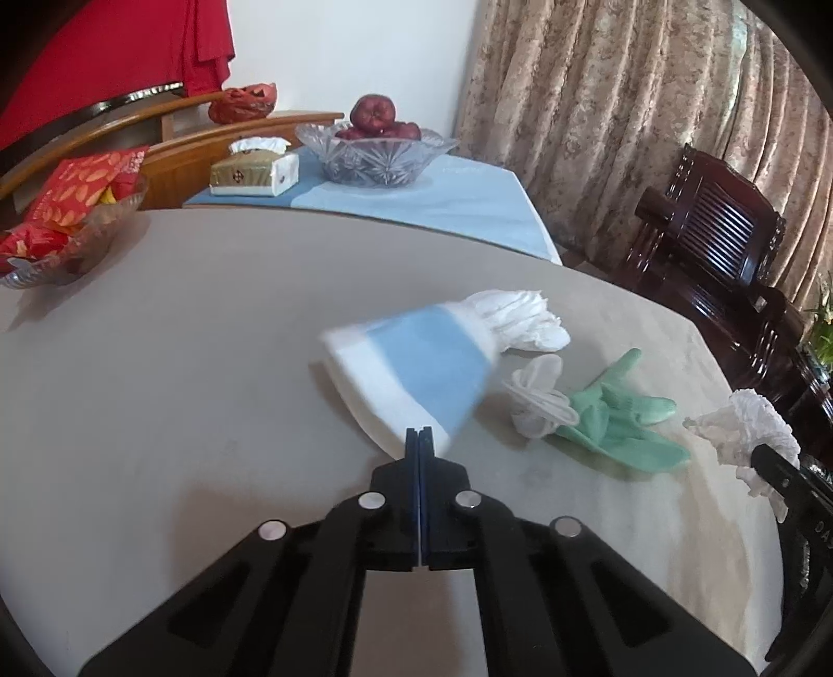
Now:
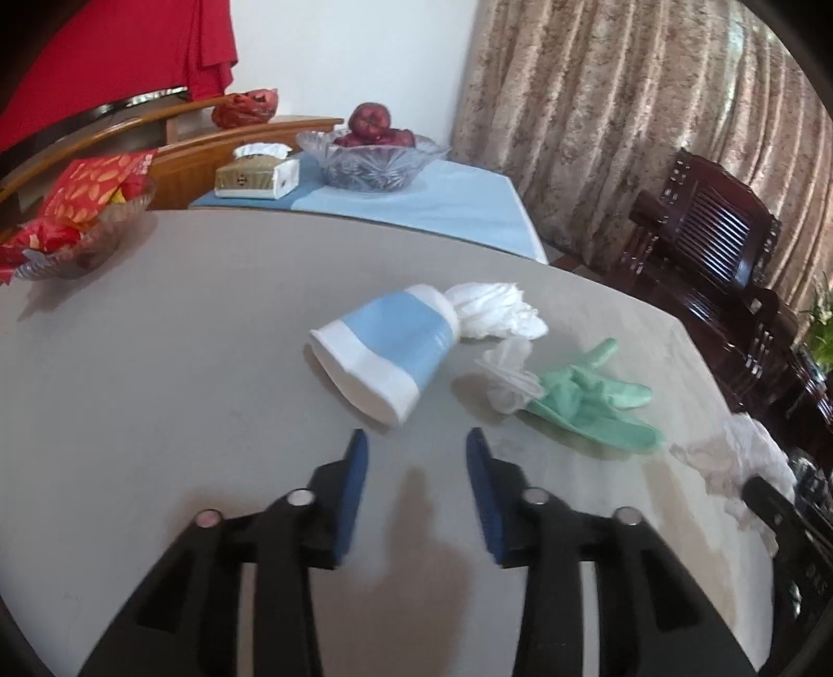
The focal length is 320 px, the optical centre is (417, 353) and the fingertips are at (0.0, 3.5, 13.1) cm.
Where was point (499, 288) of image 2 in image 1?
[523, 297]
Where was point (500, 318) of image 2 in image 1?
[525, 330]
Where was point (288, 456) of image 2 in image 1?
[292, 474]
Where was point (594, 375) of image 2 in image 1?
[623, 392]
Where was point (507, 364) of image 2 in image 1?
[536, 385]
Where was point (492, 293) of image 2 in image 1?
[516, 303]
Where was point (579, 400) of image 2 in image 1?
[607, 419]
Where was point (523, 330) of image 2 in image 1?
[546, 342]
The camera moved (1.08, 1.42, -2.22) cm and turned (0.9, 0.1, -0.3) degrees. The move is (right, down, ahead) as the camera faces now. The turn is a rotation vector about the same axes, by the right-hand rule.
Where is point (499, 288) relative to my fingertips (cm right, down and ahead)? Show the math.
Same point in image 1: (523, 297)
Lens distortion: too large to triangulate
Depth by eye ≈ 22.7 cm
Right of the camera ≈ 6.0 cm
Down from the camera ≈ -4.8 cm
From the fingertips = (right, down, depth) - fingertips = (6.0, -4.8, 22.7) - (0.0, 3.5, 13.1) = (6.0, -8.3, 9.6) cm
Is that point where the fingertips would close? no
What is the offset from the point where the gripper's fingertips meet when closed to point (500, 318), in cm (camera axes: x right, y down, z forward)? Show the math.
Same point in image 1: (525, 330)
Lens distortion: too large to triangulate
Depth by eye ≈ 23.1 cm
Right of the camera ≈ 6.2 cm
Down from the camera ≈ -2.6 cm
From the fingertips = (right, down, depth) - fingertips = (6.2, -2.6, 23.1) - (0.0, 3.5, 13.1) = (6.2, -6.1, 10.0) cm
Is that point where the fingertips would close? no
